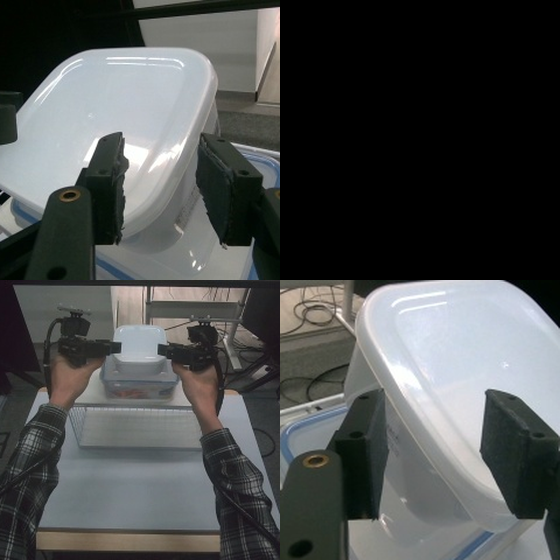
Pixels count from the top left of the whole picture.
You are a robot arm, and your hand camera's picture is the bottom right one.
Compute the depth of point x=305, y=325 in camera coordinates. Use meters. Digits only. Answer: 1.803
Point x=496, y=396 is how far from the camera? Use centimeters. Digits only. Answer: 10.4
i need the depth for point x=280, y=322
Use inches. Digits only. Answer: 69.3
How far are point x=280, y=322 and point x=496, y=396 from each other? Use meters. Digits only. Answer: 1.952
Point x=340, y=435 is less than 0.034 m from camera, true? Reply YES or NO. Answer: NO
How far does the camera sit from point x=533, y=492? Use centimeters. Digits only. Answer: 8.2
